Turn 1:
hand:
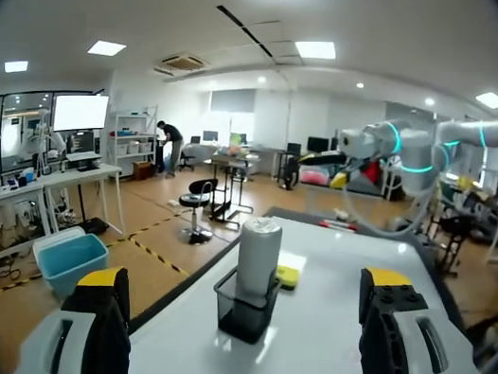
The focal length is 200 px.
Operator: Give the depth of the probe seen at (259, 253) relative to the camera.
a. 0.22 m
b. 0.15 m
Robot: a
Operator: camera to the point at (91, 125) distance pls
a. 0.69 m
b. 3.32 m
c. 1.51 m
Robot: c
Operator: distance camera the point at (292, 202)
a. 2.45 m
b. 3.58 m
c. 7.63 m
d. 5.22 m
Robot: b
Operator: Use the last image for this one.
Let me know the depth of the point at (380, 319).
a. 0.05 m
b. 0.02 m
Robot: a
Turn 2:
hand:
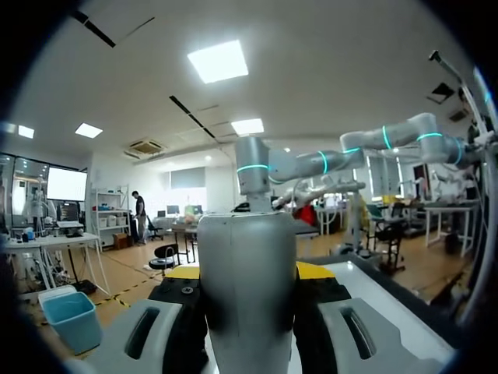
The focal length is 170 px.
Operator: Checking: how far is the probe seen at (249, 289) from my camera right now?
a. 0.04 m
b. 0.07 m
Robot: b
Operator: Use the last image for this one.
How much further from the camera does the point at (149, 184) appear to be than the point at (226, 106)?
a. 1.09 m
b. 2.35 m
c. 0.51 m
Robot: b
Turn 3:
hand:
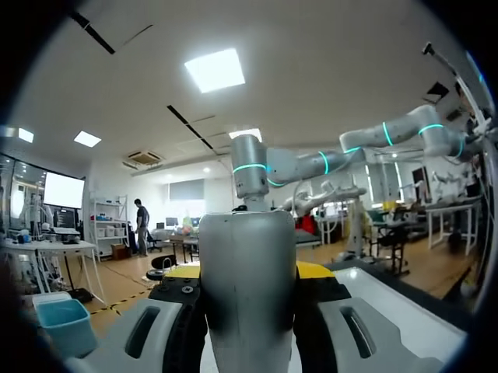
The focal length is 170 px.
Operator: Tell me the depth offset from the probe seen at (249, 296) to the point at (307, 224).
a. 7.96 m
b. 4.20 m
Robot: b
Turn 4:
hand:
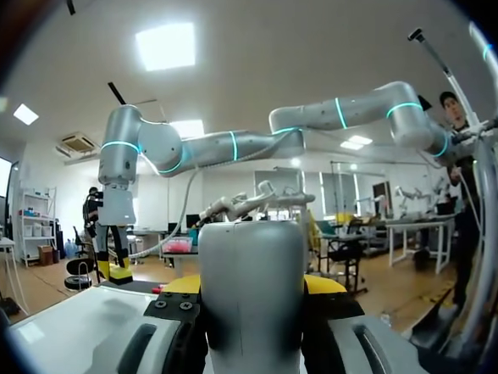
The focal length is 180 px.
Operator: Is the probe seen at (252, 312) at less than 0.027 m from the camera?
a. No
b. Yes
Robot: a
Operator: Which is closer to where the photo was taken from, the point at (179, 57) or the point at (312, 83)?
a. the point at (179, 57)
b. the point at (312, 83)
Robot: a
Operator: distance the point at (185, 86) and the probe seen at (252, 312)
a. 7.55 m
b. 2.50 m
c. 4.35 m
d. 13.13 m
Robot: b
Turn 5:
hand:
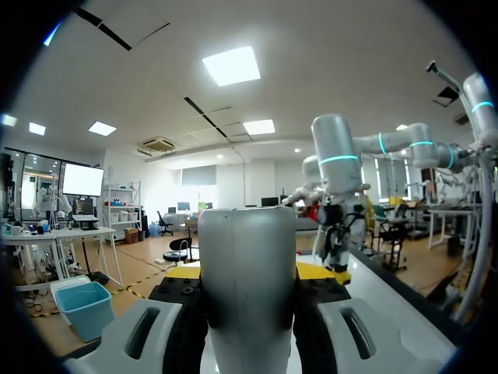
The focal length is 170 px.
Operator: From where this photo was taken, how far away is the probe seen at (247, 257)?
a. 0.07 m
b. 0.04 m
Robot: a
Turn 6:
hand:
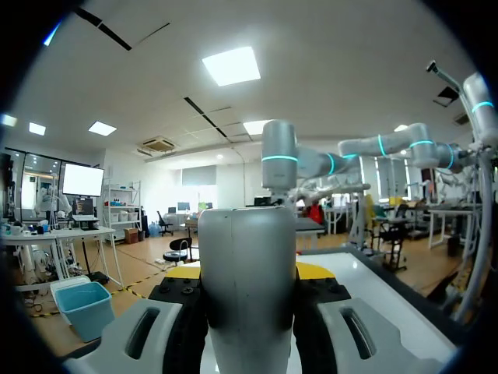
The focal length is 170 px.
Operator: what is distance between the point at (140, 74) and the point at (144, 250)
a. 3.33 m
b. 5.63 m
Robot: a
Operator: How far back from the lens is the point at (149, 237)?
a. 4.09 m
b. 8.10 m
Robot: a
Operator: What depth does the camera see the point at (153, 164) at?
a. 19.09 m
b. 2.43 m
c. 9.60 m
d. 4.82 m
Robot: d
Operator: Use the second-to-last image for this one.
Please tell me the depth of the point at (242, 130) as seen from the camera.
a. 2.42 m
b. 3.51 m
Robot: b
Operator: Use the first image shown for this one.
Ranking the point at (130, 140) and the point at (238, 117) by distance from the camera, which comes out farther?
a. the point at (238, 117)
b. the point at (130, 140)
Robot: a
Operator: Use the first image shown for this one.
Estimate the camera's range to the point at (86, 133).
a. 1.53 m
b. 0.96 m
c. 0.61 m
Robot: a
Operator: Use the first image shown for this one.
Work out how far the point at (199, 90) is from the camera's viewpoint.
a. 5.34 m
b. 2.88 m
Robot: a
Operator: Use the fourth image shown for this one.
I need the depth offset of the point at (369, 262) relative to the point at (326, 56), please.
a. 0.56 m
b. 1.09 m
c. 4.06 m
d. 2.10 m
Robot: b
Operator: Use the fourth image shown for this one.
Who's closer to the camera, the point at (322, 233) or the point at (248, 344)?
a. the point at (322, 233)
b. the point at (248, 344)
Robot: b
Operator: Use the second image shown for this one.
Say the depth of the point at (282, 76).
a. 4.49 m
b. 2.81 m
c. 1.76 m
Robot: c
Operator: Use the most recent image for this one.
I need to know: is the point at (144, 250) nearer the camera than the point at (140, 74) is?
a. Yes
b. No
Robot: b
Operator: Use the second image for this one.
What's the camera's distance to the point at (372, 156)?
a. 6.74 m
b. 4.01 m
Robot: b
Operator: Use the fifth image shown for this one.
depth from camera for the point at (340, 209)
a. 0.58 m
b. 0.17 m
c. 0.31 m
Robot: c
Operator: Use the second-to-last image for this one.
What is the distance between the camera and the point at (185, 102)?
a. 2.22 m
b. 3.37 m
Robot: a
